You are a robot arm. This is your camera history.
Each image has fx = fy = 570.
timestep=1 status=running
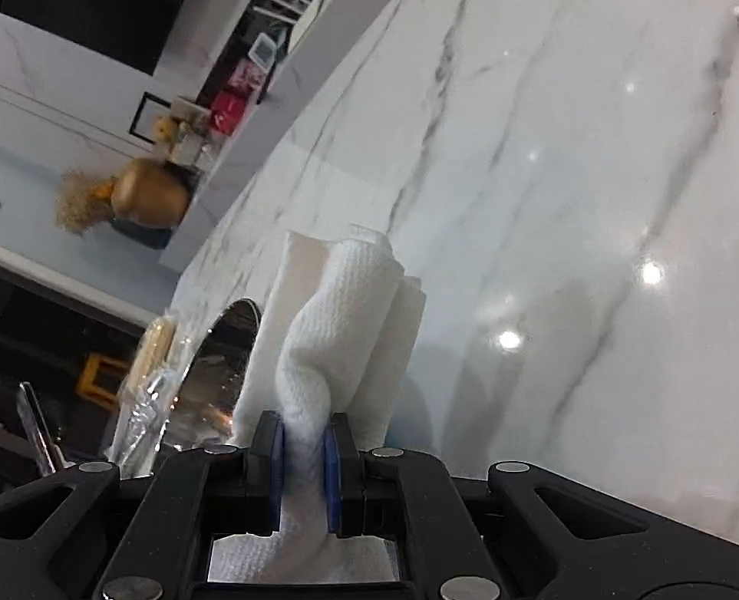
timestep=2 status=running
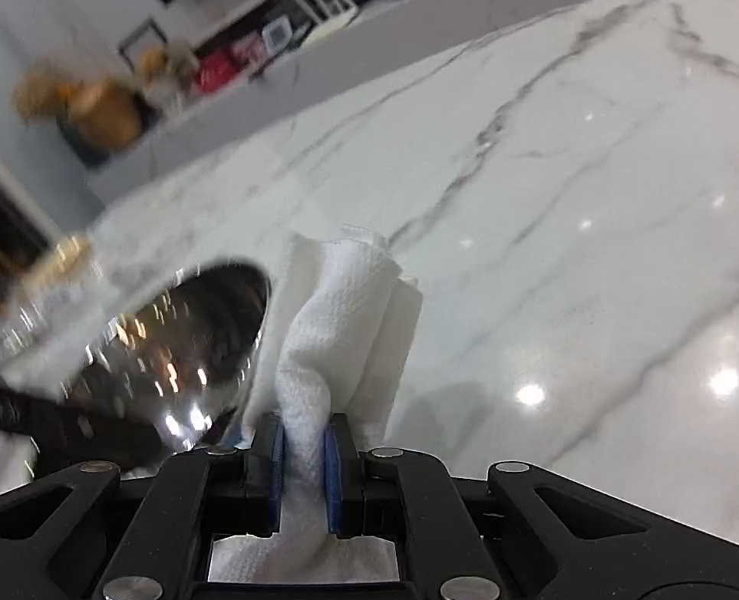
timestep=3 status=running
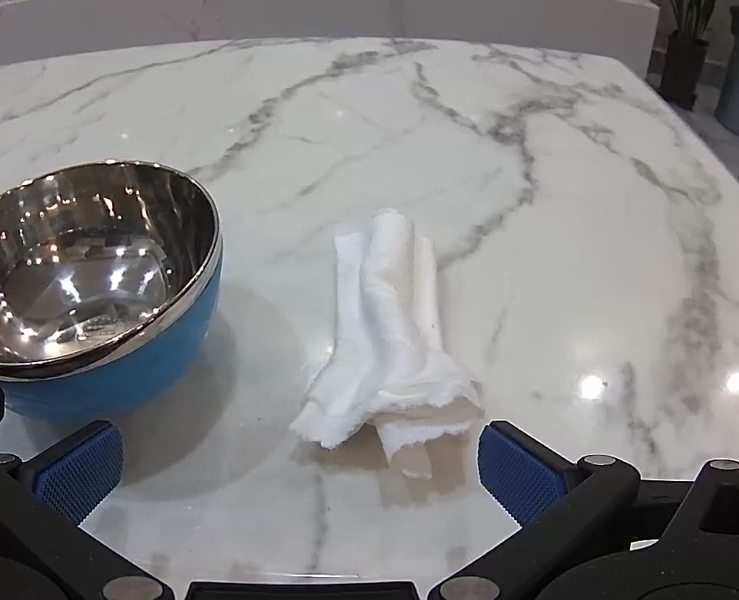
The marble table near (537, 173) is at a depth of 39.1 cm.
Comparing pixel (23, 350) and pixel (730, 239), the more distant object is pixel (730, 239).
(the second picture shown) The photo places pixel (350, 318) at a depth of 13.7 cm.
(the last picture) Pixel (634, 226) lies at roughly 35.1 cm from the camera.
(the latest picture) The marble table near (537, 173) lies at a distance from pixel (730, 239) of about 15.3 cm.
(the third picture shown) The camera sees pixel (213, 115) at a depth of 43.6 cm.
